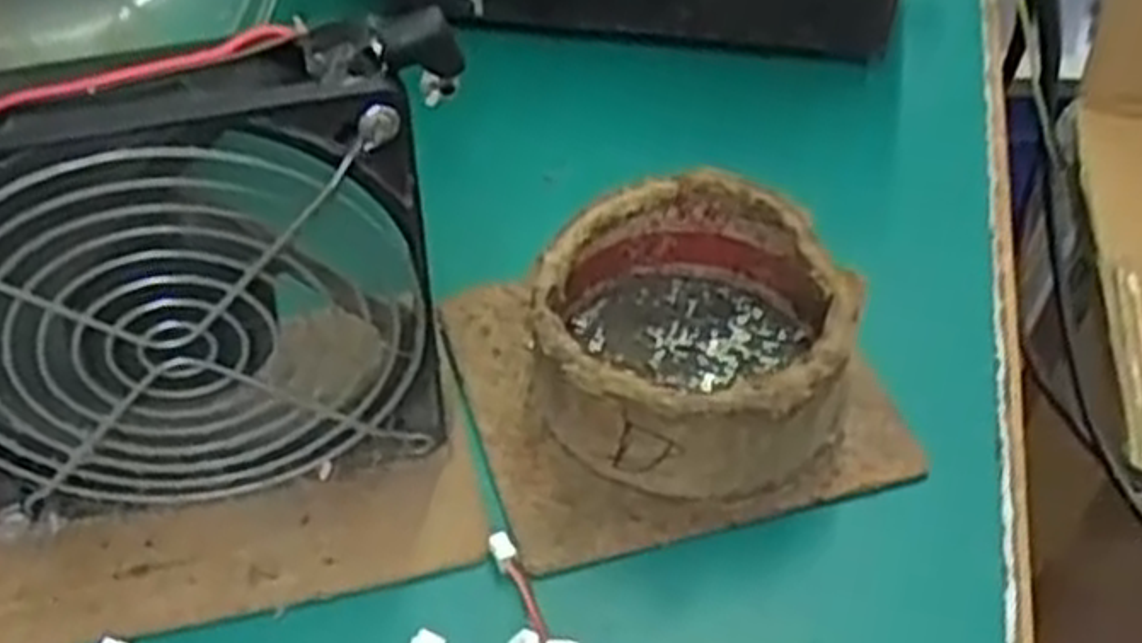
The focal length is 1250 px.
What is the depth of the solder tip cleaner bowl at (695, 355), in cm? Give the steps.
Opposite edges: (529, 326), (859, 326)
Physical span ≈ 8.8 cm
Apparent span = 859 - 529 = 330 px
Distance from the camera = focal length × physical span / apparent span = 1250 × 8.8 / 330 = 33.3 cm
